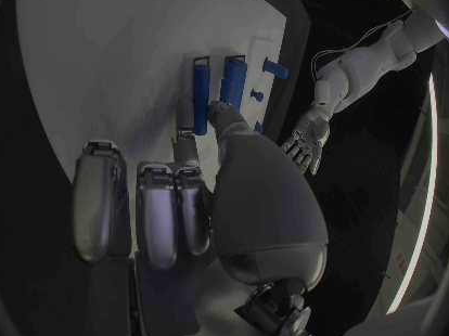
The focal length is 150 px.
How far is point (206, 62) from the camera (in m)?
0.127
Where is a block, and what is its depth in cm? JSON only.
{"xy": [233, 80], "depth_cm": 14.3}
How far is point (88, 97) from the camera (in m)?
0.074
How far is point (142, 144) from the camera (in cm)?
12.5
